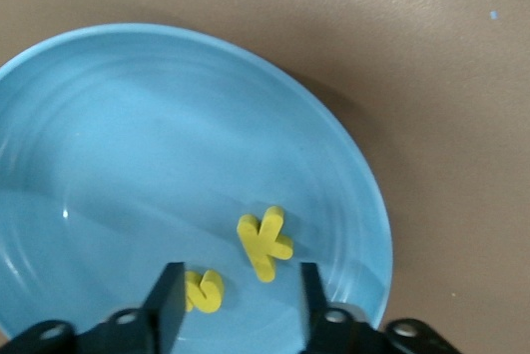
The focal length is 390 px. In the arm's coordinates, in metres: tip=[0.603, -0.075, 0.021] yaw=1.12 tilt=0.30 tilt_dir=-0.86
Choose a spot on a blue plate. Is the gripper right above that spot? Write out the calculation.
Blue plate: at (115, 151)
Where the gripper would land: (247, 258)
Gap right in the picture ≈ -0.062 m
Gap up in the picture ≈ 0.049 m
Picture right, in the arm's axes = (cos(yaw), sin(yaw)) = (cos(1.12), sin(1.12)) = (0.436, 0.900)
Picture up, in the arm's axes = (-sin(yaw), cos(yaw)) = (-0.900, 0.436)
Move = gap right × picture right + gap up × picture up = -0.062 × (0.436, 0.900) + 0.049 × (-0.900, 0.436) = (-0.071, -0.034) m
Goal = tip + move = (0.603, -0.075) + (-0.071, -0.034) = (0.532, -0.109) m
Distance to move = √((-0.071)² + (-0.034)²) = 0.079 m
Lined up (within 0.02 m)? 0.079 ≥ 0.02, so no
